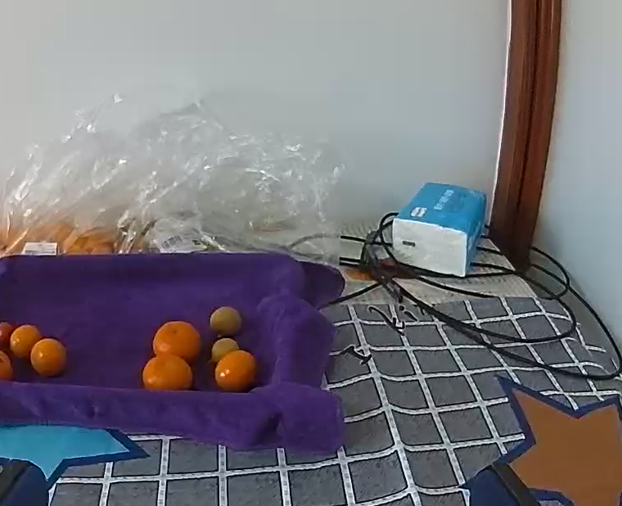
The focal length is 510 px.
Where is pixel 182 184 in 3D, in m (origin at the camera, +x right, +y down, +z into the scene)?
(-0.152, -0.084, 0.589)

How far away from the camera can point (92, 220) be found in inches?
23.09

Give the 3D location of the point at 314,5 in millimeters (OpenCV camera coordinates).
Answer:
(11, -313, 583)

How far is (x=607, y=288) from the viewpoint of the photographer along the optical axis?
528 millimetres

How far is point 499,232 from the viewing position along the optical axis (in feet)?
2.343

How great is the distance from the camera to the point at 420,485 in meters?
0.307

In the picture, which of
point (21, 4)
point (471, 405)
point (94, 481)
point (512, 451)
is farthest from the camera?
point (21, 4)

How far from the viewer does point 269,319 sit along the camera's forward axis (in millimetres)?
456

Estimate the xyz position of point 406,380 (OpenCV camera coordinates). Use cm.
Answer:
(8.1, 10.5, 40.9)

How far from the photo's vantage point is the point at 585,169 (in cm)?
56.0

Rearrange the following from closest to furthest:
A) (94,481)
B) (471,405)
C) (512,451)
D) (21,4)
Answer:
(94,481)
(512,451)
(471,405)
(21,4)

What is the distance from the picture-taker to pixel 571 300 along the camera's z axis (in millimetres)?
568

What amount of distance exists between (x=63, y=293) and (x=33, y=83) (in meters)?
0.292

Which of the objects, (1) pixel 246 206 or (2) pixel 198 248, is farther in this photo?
(1) pixel 246 206

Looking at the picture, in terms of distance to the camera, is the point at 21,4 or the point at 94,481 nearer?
the point at 94,481

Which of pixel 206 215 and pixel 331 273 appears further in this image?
pixel 206 215

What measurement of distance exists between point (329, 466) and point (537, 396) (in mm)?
193

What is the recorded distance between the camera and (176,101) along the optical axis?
60.7 cm

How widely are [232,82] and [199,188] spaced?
14.7 centimetres

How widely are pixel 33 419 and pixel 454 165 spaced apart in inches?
24.13

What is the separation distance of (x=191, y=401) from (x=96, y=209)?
348 millimetres

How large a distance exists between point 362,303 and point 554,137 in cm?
37.5

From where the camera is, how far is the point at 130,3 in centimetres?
54.7
